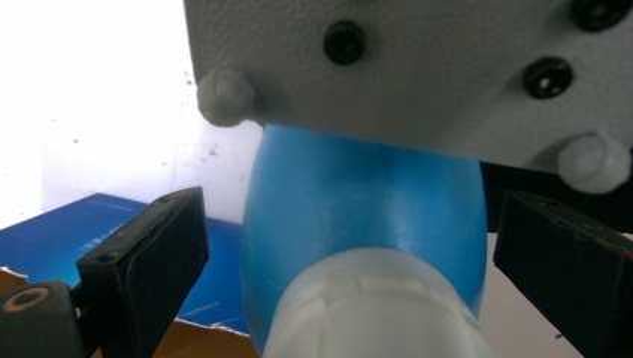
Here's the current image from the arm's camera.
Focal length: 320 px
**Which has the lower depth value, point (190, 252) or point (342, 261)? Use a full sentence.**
Of point (342, 261) and point (190, 252), the one nearer the lens is point (342, 261).

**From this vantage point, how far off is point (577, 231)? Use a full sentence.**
The z-distance from the camera to point (577, 231) is 7.0 centimeters.

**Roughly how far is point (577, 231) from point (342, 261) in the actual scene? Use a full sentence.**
distance from point (577, 231) to point (342, 261) is roughly 5.3 centimeters

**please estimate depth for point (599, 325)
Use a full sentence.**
The z-distance from the camera to point (599, 325) is 6.6 centimeters.

